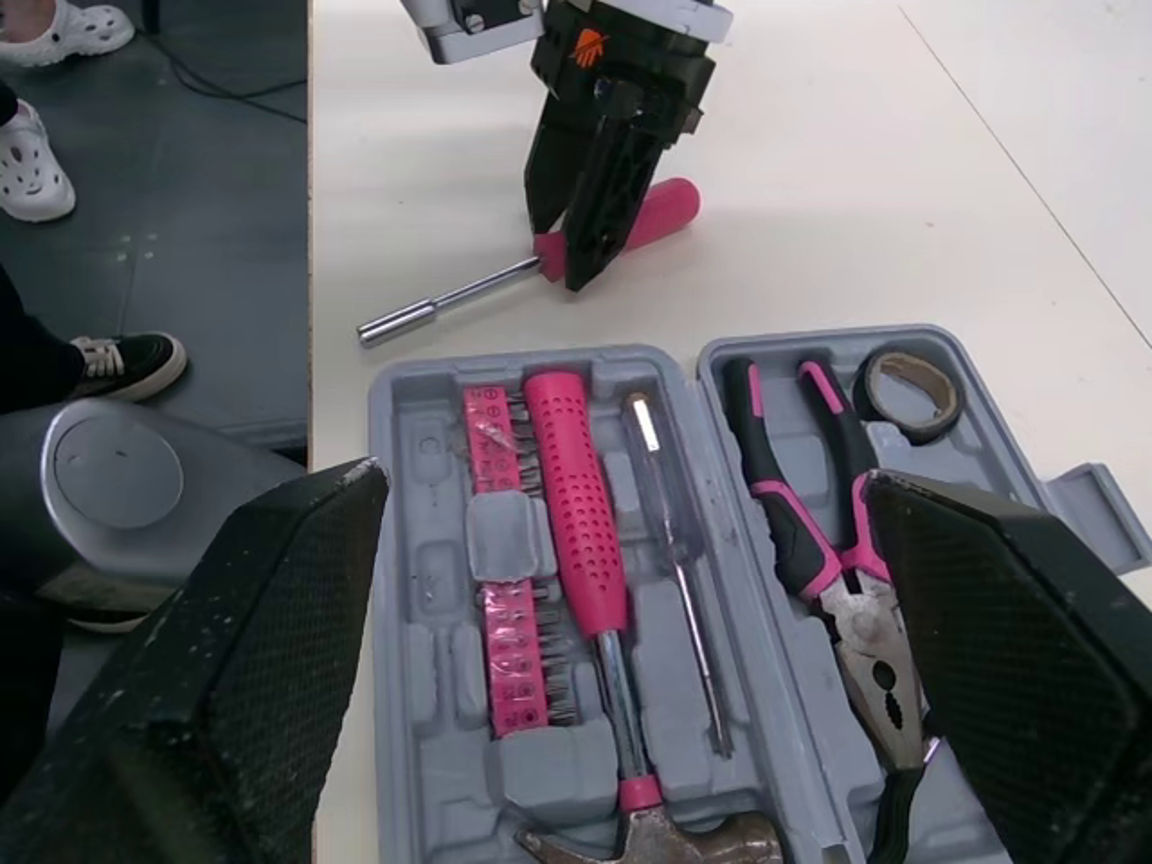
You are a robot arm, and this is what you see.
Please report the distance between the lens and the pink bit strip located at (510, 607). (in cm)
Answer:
22.9 cm
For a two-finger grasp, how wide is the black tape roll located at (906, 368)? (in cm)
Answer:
4.3 cm
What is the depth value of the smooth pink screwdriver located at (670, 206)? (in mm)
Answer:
340 mm
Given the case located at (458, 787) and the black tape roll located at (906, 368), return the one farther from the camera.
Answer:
the black tape roll
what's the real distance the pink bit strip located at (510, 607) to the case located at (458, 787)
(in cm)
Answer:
5.5 cm
